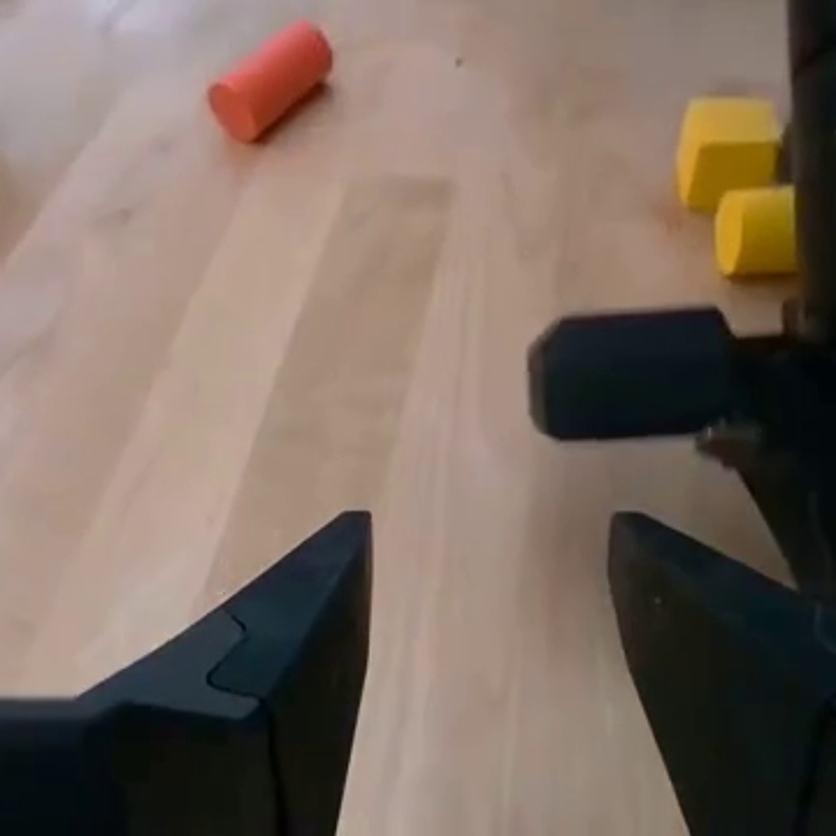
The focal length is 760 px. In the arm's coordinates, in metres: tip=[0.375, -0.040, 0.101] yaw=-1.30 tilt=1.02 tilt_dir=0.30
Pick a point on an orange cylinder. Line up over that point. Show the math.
Orange cylinder: pixel (268, 82)
Spot straight below the gripper: (481, 756)
Gap right in the image ≈ -0.083 m
Gap up in the image ≈ 0.285 m
Image right, in the arm's axes = (cos(yaw), sin(yaw)) = (cos(-1.30), sin(-1.30)) = (0.267, -0.964)
Image up, in the arm's axes = (-sin(yaw), cos(yaw)) = (0.964, 0.267)
Move = gap right × image right + gap up × image up = -0.083 × (0.267, -0.964) + 0.285 × (0.964, 0.267) = (0.253, 0.156) m
Target = tip + move = (0.375, -0.040) + (0.253, 0.156) = (0.628, 0.116) m
Length of the move = √(0.253² + 0.156²) = 0.297 m
Lined up before the move (within 0.02 m)? 0.297 ≥ 0.02, so no
